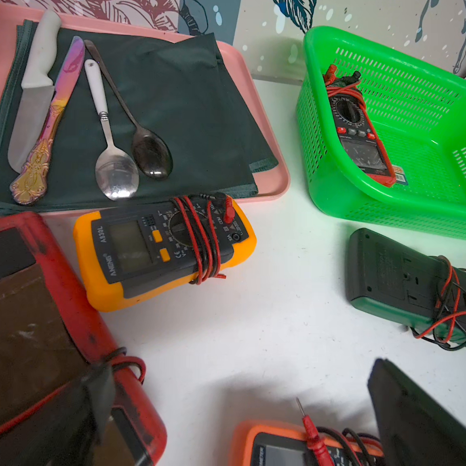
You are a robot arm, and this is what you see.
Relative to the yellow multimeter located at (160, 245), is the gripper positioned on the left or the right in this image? right
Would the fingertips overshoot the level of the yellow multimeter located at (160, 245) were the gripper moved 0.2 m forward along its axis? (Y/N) Y
